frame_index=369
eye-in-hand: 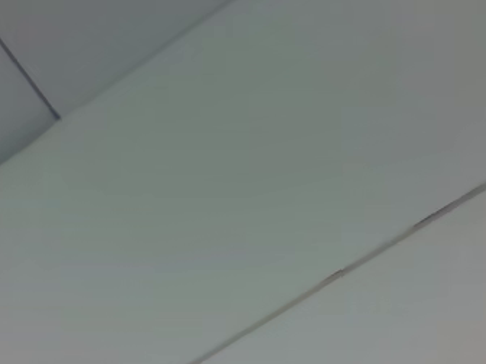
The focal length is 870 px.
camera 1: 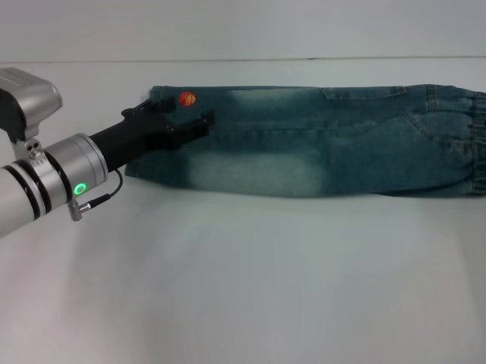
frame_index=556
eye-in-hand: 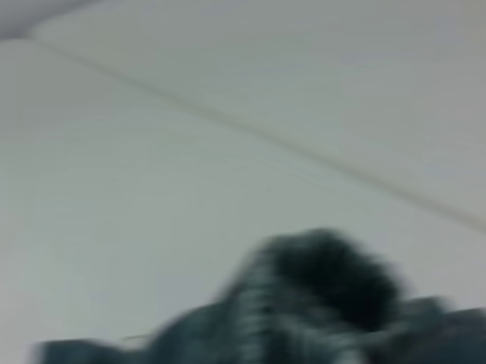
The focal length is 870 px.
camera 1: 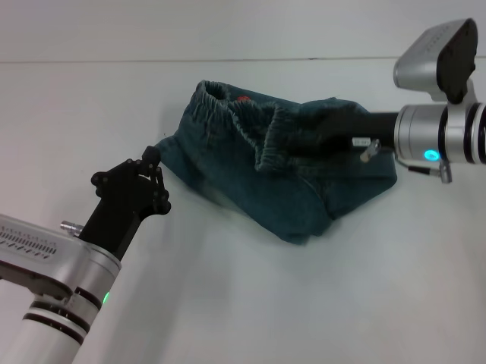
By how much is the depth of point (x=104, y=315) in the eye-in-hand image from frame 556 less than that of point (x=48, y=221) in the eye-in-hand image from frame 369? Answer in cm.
30.7 cm
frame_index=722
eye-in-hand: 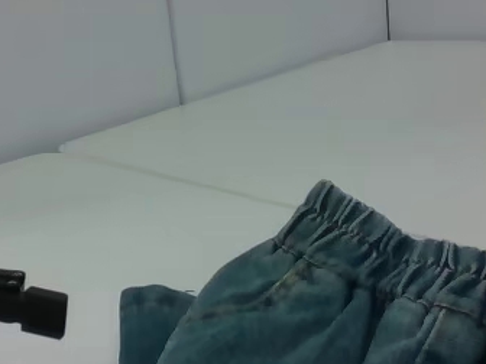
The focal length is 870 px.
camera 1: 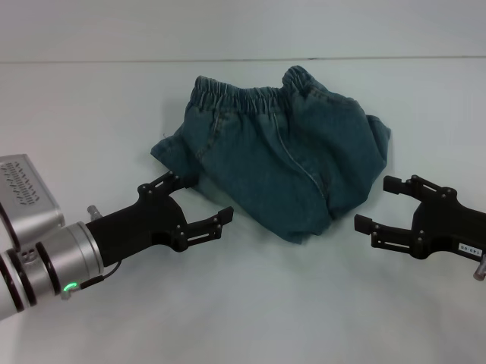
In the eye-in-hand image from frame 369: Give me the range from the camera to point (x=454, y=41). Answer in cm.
55.1 cm
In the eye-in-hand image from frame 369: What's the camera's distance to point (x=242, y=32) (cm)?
86.8 cm
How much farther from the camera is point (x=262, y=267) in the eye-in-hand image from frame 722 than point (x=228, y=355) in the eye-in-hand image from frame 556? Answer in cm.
13.5 cm
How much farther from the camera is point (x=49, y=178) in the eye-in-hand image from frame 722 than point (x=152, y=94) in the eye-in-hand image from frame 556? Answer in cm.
19.9 cm
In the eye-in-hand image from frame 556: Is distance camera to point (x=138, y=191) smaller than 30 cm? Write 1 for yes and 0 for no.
0
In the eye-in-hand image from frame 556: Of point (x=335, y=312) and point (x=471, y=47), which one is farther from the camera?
point (x=471, y=47)
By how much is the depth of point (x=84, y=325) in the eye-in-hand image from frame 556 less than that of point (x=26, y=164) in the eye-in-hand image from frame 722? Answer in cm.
48.4 cm
